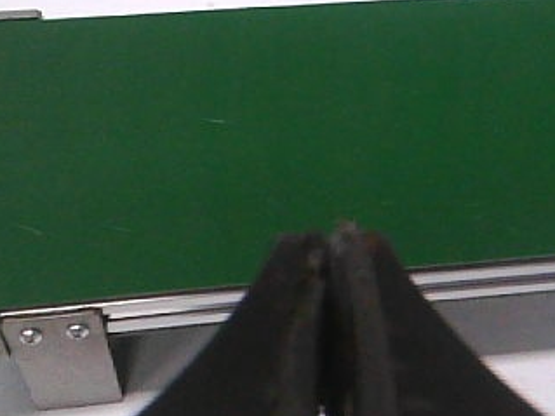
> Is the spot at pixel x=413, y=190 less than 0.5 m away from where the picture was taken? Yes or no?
yes
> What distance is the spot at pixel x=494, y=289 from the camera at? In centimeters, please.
The z-distance from the camera to the spot at pixel x=494, y=289 is 32.0 cm.
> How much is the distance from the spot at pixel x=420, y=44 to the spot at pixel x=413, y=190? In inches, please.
Measured in 3D, the distance from the spot at pixel x=420, y=44 to the spot at pixel x=413, y=190 is 3.3 in.
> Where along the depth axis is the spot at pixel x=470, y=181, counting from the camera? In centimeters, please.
From the lens, the spot at pixel x=470, y=181 is about 33.4 cm away.
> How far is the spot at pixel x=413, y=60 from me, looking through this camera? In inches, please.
The distance from the camera to the spot at pixel x=413, y=60 is 14.8 in.
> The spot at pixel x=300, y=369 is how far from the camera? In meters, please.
The camera is separated from the spot at pixel x=300, y=369 by 0.083 m.
